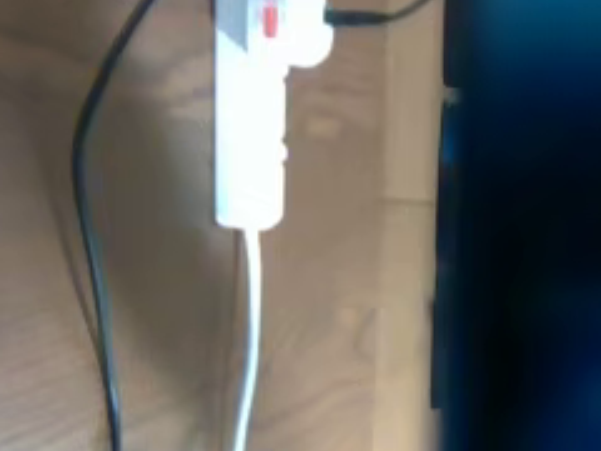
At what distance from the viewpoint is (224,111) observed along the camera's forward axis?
52.7cm

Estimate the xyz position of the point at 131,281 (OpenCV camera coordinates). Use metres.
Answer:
(-0.084, 0.030, 0.449)

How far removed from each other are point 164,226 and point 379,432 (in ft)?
1.92

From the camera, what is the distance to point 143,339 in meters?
0.46

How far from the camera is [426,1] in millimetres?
977

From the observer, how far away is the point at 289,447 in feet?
2.28

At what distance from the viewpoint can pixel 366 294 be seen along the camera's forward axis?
3.026 feet

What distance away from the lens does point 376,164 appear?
952mm

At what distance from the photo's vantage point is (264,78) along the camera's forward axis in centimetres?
53.6

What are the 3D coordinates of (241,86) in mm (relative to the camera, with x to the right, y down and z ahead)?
(-33, -84, 525)

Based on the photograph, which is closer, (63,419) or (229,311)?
(63,419)

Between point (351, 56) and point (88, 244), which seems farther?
point (351, 56)

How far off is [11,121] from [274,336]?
1.097ft

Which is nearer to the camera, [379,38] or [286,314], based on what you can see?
[286,314]

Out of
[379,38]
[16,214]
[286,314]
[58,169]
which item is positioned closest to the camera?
[16,214]

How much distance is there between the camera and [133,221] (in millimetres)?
451

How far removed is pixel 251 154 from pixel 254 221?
0.140ft

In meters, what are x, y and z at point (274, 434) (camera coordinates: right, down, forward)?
(-0.019, 0.166, 0.653)

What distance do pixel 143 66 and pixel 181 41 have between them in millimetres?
46

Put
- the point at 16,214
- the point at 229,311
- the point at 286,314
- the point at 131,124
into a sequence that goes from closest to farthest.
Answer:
the point at 16,214 < the point at 131,124 < the point at 229,311 < the point at 286,314

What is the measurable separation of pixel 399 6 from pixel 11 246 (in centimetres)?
71.7

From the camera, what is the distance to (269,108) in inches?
21.58

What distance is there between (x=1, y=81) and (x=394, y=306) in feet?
2.23
